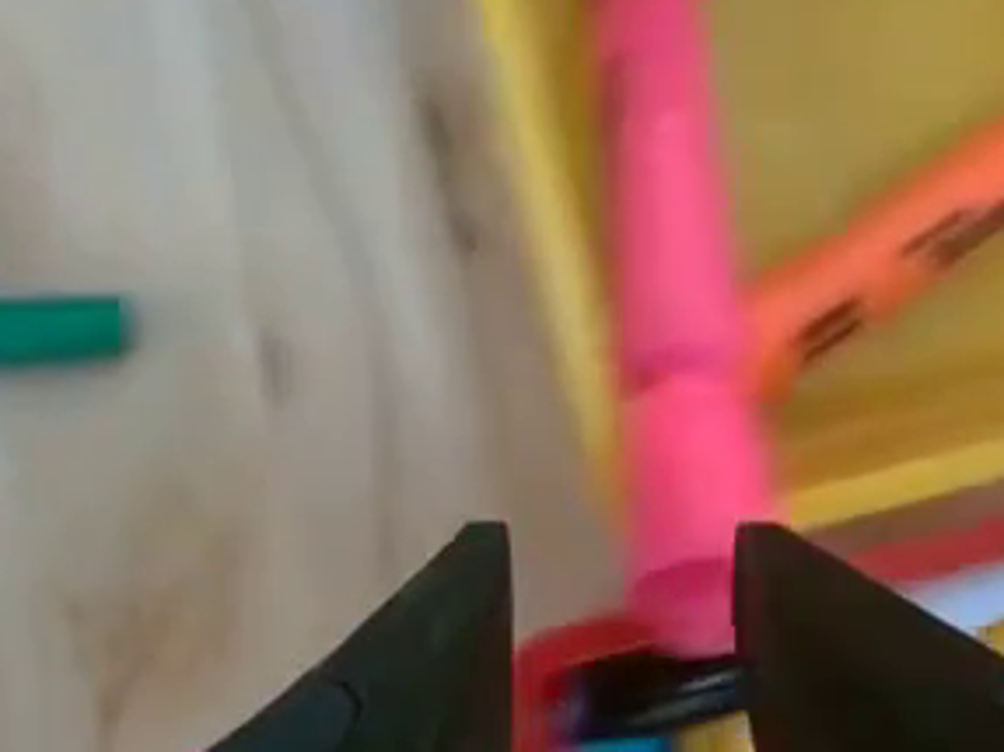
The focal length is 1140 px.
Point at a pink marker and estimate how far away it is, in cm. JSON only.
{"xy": [701, 487], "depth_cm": 13.4}
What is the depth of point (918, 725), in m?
0.067
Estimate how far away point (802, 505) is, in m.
0.139
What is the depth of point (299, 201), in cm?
19.2
